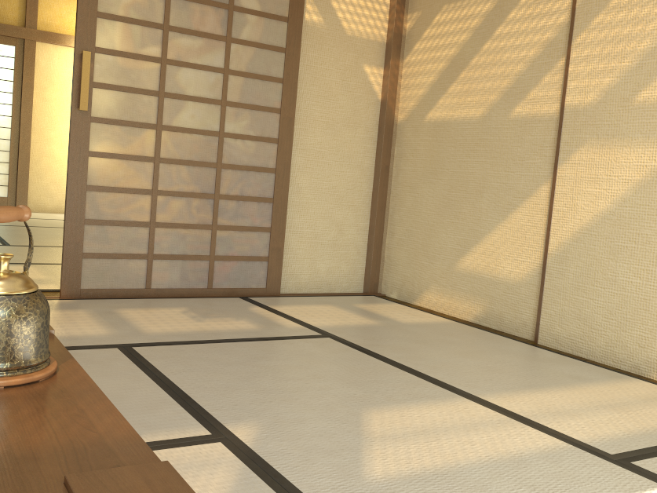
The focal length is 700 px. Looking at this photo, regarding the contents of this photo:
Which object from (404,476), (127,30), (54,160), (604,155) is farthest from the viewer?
(54,160)

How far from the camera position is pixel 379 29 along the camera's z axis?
462 centimetres

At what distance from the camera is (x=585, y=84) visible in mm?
3437

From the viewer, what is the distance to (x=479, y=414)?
2344mm

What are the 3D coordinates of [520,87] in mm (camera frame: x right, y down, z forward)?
(1040, -865, 3814)

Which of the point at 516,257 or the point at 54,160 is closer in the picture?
the point at 516,257

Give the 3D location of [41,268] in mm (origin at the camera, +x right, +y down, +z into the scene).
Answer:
(-1894, 143, 4536)

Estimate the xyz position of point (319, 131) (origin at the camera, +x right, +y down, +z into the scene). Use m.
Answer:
(-0.06, -0.74, 4.47)

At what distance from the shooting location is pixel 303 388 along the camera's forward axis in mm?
2449

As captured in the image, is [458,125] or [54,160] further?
[54,160]

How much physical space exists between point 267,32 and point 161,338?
2030mm

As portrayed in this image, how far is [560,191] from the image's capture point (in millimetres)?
3548

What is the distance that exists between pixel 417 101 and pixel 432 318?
144cm

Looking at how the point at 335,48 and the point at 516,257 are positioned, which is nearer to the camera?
the point at 516,257

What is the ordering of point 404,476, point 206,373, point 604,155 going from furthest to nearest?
point 604,155 → point 206,373 → point 404,476

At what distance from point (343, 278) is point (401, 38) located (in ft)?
5.41

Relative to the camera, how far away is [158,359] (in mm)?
2637

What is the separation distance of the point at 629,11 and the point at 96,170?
2.73 m

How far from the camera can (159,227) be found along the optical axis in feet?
12.7

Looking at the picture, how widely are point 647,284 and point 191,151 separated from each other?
243cm

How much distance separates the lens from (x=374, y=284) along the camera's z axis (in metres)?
4.77

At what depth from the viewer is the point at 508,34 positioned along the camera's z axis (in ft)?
12.8

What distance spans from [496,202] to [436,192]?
50cm
